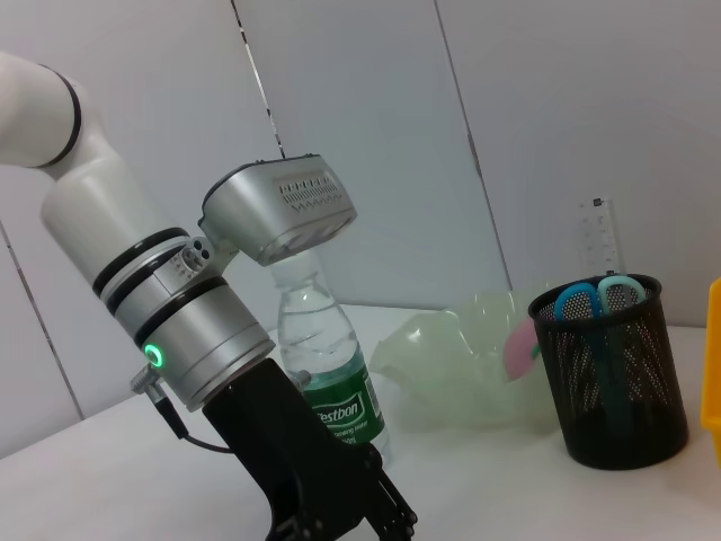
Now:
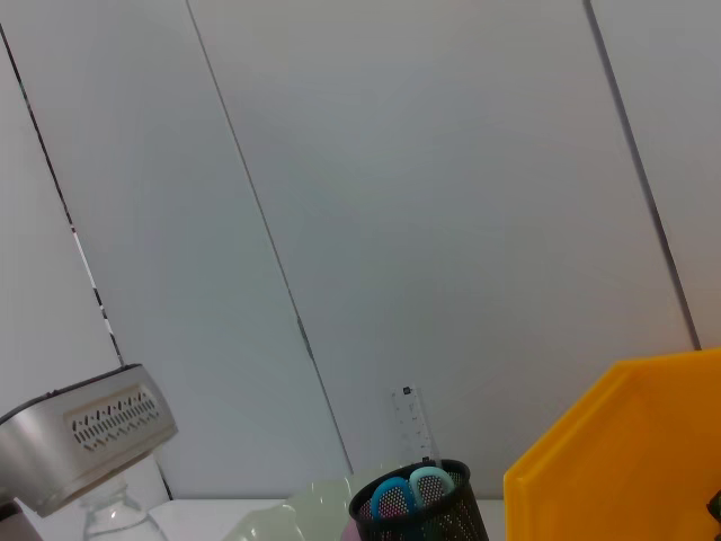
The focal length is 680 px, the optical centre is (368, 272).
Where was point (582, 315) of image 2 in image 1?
out of view
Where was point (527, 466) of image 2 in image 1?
out of view
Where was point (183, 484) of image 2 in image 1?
[342, 291]
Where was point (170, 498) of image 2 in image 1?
hidden
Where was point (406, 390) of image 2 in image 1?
[596, 202]
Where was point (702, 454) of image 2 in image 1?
out of view
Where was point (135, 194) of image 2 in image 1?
out of view
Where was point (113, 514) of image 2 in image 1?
[304, 297]
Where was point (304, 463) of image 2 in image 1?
[463, 279]
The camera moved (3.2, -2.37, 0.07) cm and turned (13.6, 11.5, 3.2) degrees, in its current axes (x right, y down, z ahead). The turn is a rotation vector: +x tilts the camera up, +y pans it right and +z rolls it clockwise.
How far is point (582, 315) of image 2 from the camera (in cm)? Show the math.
In image 1: out of view, so can't triangulate
Depth: about 54.2 cm
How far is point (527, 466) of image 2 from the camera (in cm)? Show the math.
In image 1: out of view, so can't triangulate
Depth: about 37.9 cm
